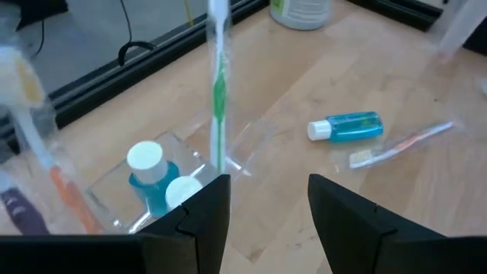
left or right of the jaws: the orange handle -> left
